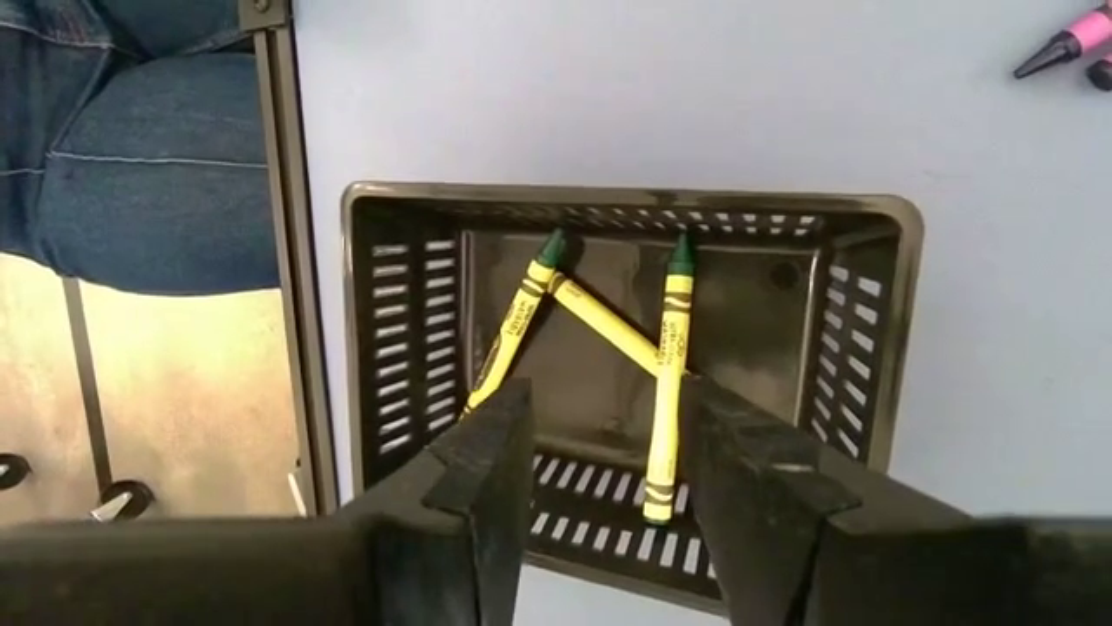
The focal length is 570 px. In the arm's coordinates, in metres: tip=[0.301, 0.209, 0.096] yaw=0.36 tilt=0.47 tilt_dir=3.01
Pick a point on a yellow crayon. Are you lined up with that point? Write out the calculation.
Yellow crayon: at (681, 266)
Going straight down, the gripper lands at: (688, 337)
Error right in the picture: about -0.003 m
Error up in the picture: about 0.023 m
Picture right, in the arm's axes = (cos(yaw), sin(yaw)) = (cos(0.36), sin(0.36)) = (0.936, 0.352)
Picture up, in the arm's axes = (-sin(yaw), cos(yaw)) = (-0.352, 0.936)
Move = error right * picture right + error up * picture up = -0.003 * (0.936, 0.352) + 0.023 * (-0.352, 0.936) = (-0.011, 0.020) m
Goal = tip + move = (0.301, 0.209) + (-0.011, 0.020) = (0.290, 0.229) m
Length of the move = sqrt((-0.011)^2 + 0.020^2) = 0.023 m
Lined up (within 0.02 m)? 0.023 >= 0.02, so no
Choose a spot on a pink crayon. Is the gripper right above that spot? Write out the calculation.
Pink crayon: at (1086, 33)
Going straight down, the gripper lands at: (688, 337)
Error right in the picture: about 0.093 m
Error up in the picture: about 0.083 m
Picture right, in the arm's axes = (cos(yaw), sin(yaw)) = (cos(0.36), sin(0.36)) = (0.936, 0.352)
Picture up, in the arm's axes = (-sin(yaw), cos(yaw)) = (-0.352, 0.936)
Move = error right * picture right + error up * picture up = 0.093 * (0.936, 0.352) + 0.083 * (-0.352, 0.936) = (0.058, 0.110) m
Goal = tip + move = (0.301, 0.209) + (0.058, 0.110) = (0.359, 0.319) m
Length of the move = sqrt(0.058^2 + 0.110^2) = 0.124 m
Lined up (within 0.02 m)? 0.124 >= 0.02, so no
